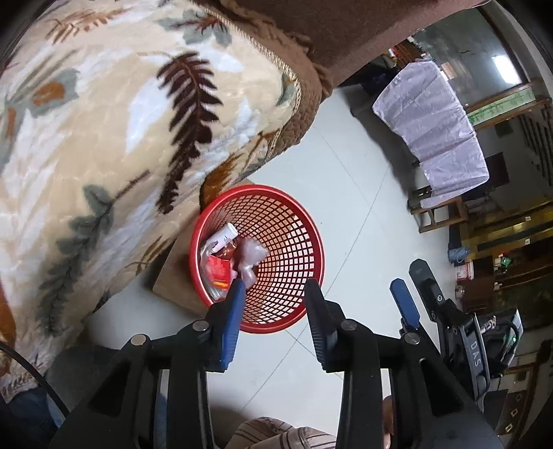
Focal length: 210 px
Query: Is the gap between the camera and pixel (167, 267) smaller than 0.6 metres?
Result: Yes.
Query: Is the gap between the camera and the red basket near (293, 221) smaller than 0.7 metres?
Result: Yes.
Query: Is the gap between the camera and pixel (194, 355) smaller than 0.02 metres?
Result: No.
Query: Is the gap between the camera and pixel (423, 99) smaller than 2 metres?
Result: Yes.
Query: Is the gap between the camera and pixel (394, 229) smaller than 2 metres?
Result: Yes.
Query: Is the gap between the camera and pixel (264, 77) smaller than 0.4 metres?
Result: Yes.
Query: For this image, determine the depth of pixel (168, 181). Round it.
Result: 0.19 metres.
